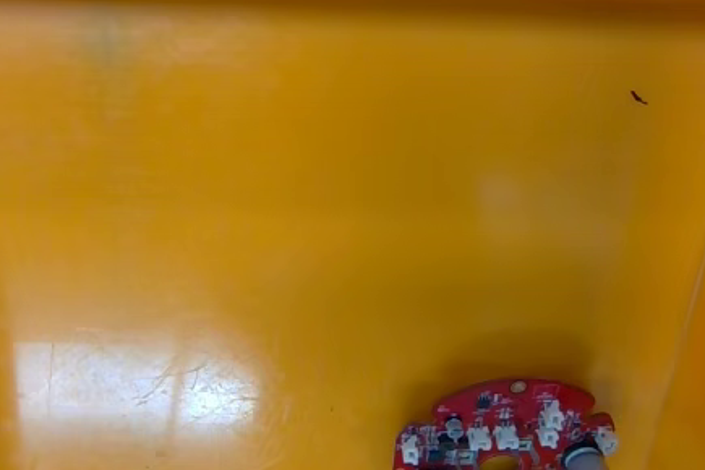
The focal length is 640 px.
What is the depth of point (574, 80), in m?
0.217
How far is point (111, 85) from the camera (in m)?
0.211
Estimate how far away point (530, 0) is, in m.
0.207
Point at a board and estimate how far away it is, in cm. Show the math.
Location: (498, 446)
Edges: (393, 467), (615, 428)
Size in pixels = sqrt((615 - 393)**2 + (467 - 428)**2) = 225 px
Real size ~ 9.3 cm
Depth = focal length * real size / size in pixels = 640 * 9.3 / 225 = 26.5 cm
